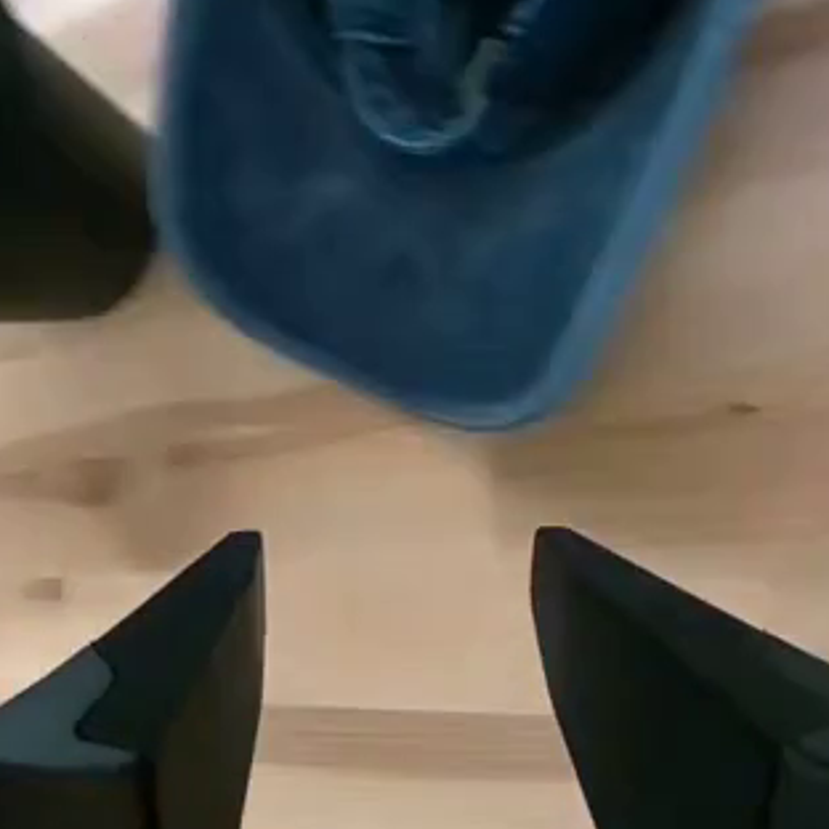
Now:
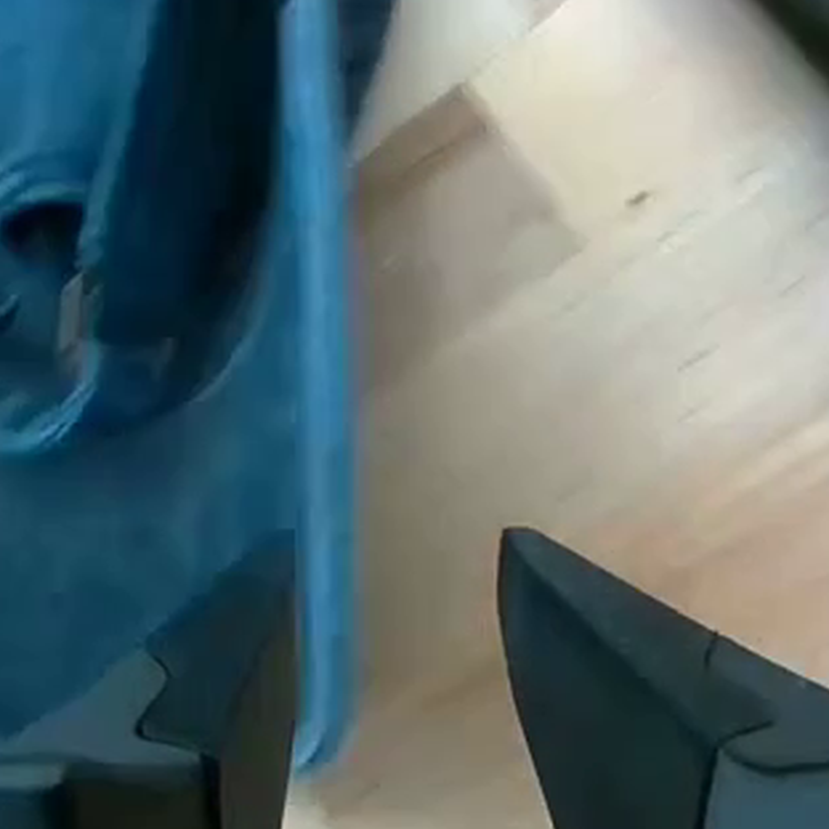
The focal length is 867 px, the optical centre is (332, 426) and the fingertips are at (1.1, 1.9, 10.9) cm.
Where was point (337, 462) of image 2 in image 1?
[637, 240]
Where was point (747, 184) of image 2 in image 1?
out of view
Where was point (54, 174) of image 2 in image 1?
out of view
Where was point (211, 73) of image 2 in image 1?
out of view
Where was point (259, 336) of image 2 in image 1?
[608, 134]
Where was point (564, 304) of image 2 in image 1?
out of view
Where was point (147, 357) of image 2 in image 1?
[513, 116]
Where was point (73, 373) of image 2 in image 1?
[460, 108]
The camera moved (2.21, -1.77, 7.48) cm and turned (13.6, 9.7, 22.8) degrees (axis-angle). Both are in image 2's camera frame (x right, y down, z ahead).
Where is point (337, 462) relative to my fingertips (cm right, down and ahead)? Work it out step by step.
Match in image 1: (637, 240)
Lens distortion: small
With the camera's turn undone = (637, 240) rotated by (-13.6, -9.7, -22.8) degrees = (427, 379)
Shift in x = 427 - 337 = 90 px
Pixels from centre = 427 - 332 = 95 px
Depth = (focal length * move right - pixels from centre * move ahead) / shift = (867 * 2.21 - 95 * 7.48) / 90 = (1916.07 - 710.6) / 90 = 1205.47 / 90 = 13.4 cm
Right of the camera = (x - centre x) * depth / focal length = (337 - 332) * 13.4 / 867 = 0.1 cm
Down from the camera = (y - centre y) * depth / focal length = (462 - 426) * 13.4 / 867 = 0.6 cm
From the fingertips = (right, down, depth) - fingertips = (0.1, 0.6, 13.4) - (1.1, 1.9, 10.9) = (-1.0, -1.3, 2.5) cm
Between the fingers? no
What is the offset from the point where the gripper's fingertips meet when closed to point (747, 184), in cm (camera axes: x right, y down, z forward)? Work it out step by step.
Match in image 1: out of view, so can't triangulate
Depth by eye ~ 15.6 cm
Right of the camera = (x - centre x) * depth / focal length = (747 - 332) * 15.6 / 867 = 7.5 cm
Down from the camera = (y - centre y) * depth / focal length = (184 - 426) * 15.6 / 867 = -4.4 cm
From the fingertips = (right, down, depth) - fingertips = (7.5, -4.4, 15.6) - (1.1, 1.9, 10.9) = (6.4, -6.3, 4.7) cm
Between the fingers? no
